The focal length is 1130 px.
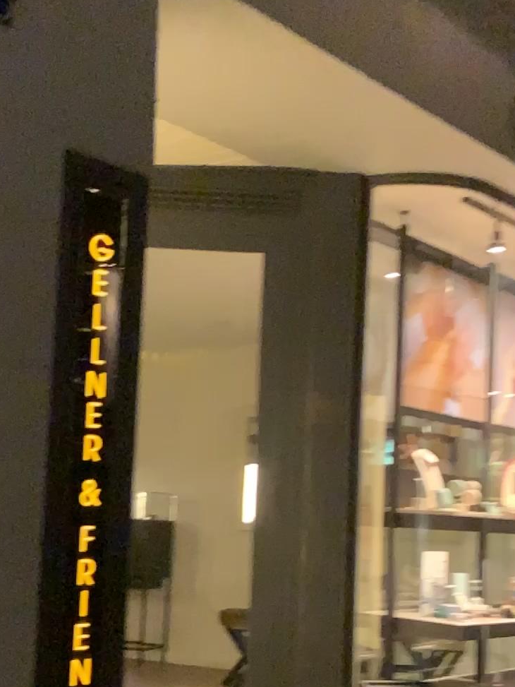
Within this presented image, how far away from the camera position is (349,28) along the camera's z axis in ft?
11.1

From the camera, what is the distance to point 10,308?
225cm

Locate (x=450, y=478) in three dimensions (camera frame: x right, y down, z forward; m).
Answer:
(0.83, 0.58, 4.91)

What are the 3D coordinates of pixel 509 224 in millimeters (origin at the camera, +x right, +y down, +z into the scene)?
(1006, -476, 4651)

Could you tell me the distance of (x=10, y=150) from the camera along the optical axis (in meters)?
2.28

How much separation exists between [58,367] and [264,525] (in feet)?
6.06

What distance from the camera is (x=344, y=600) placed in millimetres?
4188

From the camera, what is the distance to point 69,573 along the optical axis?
2309mm

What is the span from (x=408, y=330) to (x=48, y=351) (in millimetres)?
2683

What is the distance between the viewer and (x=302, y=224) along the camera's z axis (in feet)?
13.9

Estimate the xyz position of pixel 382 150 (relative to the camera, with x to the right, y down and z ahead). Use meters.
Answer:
(0.42, -0.66, 3.94)

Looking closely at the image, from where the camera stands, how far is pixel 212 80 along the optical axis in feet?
10.9

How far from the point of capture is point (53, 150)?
237cm

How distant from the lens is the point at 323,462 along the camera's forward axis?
13.5 feet
